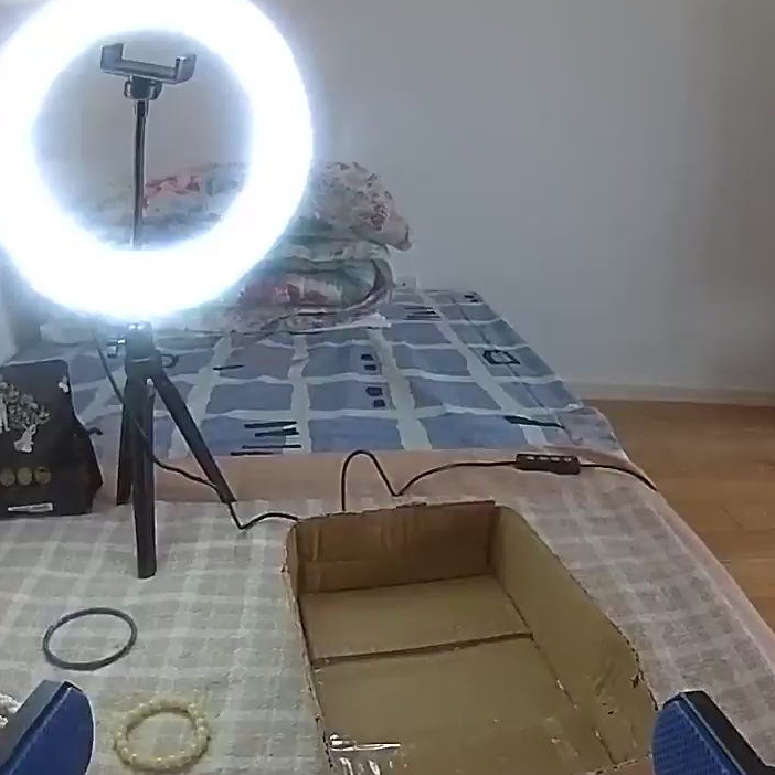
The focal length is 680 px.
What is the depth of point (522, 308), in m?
1.764
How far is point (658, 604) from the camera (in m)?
0.482
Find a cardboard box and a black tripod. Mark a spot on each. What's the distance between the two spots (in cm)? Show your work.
Cardboard box: at (486, 714), depth ~ 39.0 cm
Black tripod: at (142, 82), depth ~ 40.4 cm
Gap in the image plane ~ 48.4 cm
Depth gap = 40.4 - 39.0 = 1.4 cm
Straight-line distance = sqrt(gap in the image plane**2 + depth gap**2) = sqrt(48.4**2 + 1.4**2) = 48.4 cm
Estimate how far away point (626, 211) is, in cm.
163.9
